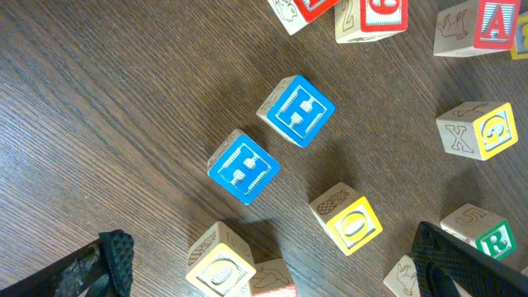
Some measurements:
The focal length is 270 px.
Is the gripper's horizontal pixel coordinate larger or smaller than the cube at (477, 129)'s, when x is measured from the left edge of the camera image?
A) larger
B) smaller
B
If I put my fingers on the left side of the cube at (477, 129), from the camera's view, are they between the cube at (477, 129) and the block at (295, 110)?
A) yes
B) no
A
